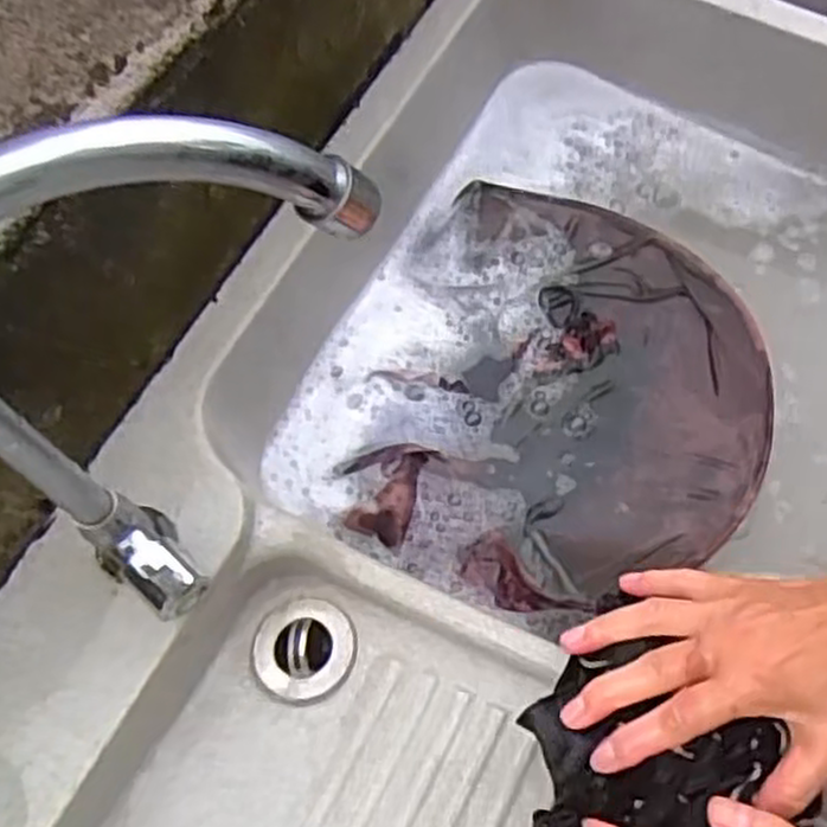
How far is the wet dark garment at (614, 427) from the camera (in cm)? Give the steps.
Edge pixels: (658, 230), (491, 602)
Real size ≈ 30.1 cm
Size in pixels = √((658 − 491)² + (602 − 230)²) = 408 px
Focal length ≈ 900 px
Depth = focal length × real size ÷ size in pixels = 900 × 30.1 ÷ 408 = 66.4 cm
